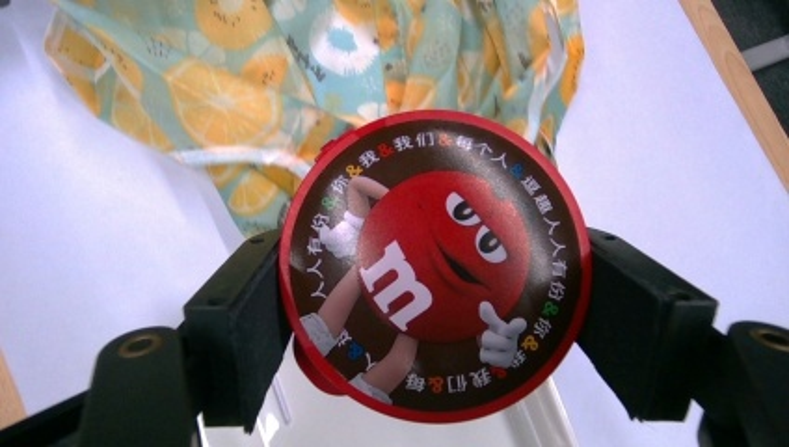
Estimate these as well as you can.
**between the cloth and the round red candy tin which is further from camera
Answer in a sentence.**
In terms of distance to the camera, between the cloth and the round red candy tin the larger belongs to the cloth.

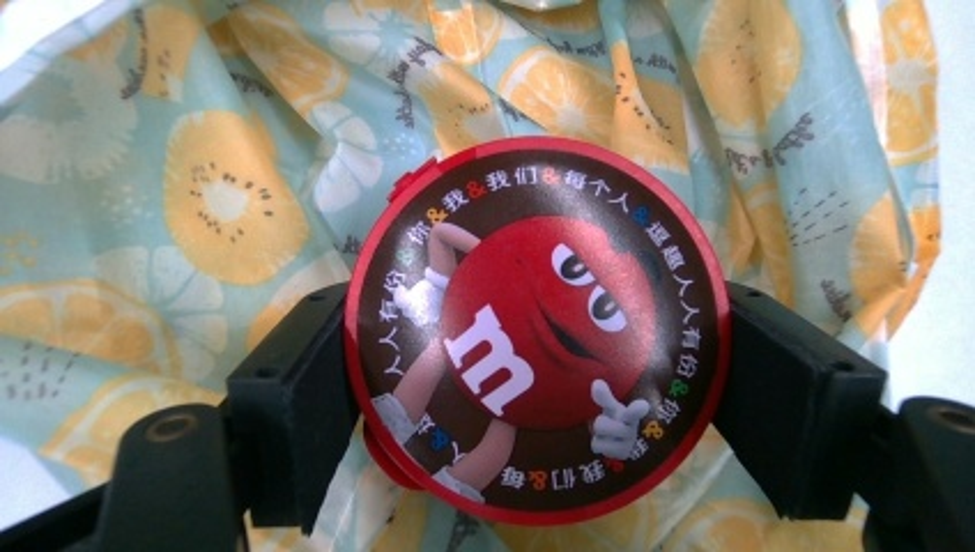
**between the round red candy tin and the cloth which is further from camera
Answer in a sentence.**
In terms of distance to the camera, between the round red candy tin and the cloth the larger belongs to the cloth.

